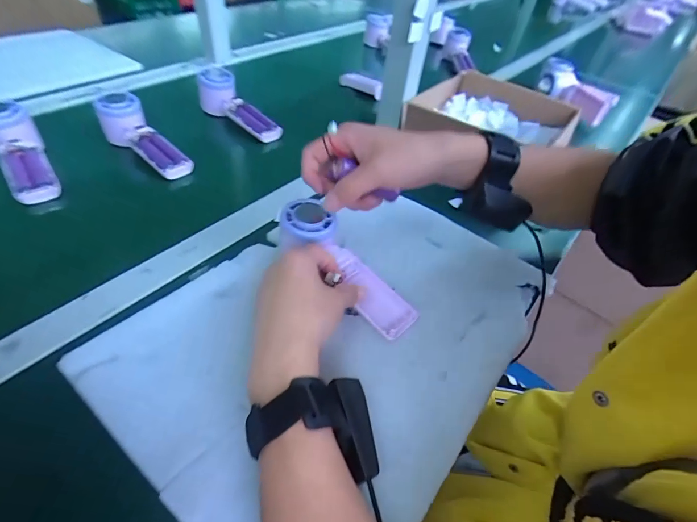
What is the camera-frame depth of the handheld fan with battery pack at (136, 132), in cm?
50.7
